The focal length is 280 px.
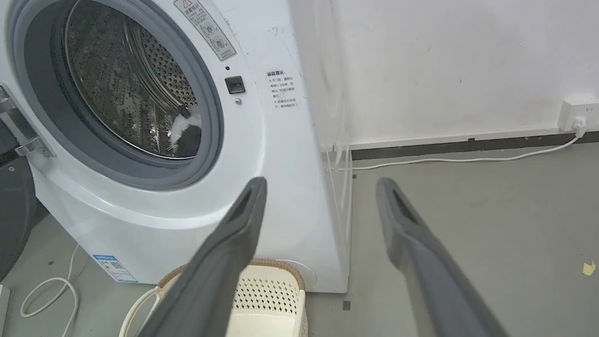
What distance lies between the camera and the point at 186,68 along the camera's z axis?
38.0cm

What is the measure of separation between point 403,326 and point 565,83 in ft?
2.70

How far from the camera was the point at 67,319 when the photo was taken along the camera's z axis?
27.74 inches

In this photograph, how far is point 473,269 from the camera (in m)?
0.59

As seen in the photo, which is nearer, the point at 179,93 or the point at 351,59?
the point at 179,93

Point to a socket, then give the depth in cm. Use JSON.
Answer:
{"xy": [579, 111], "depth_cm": 74.2}

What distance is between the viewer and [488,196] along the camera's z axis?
0.75 metres

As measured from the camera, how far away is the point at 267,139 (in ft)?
1.31

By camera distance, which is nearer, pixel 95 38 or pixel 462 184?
pixel 95 38

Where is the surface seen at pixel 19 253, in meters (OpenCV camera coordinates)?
(-0.521, 0.158, 0.505)

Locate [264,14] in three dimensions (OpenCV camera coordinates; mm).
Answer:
(-38, -168, 316)

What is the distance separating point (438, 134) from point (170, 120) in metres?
0.77

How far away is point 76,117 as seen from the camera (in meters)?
0.55

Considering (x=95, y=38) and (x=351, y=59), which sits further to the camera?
(x=351, y=59)

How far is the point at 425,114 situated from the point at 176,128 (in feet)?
2.31

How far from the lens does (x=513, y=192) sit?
745 millimetres

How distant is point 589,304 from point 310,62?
694mm

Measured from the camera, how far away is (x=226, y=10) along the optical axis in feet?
1.06
